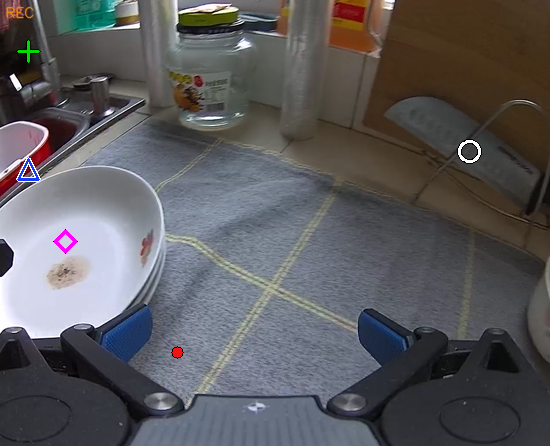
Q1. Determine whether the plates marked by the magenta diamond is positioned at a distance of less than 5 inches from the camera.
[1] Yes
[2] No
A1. [2] No

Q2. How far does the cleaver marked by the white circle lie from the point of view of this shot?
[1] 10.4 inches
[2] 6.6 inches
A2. [1] 10.4 inches

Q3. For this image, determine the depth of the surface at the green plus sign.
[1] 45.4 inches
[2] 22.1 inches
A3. [2] 22.1 inches

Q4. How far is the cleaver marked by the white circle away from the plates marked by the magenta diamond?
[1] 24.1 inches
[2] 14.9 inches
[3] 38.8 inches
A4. [2] 14.9 inches

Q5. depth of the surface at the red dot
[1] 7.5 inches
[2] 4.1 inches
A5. [1] 7.5 inches

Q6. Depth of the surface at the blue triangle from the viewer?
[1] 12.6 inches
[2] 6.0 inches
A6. [1] 12.6 inches

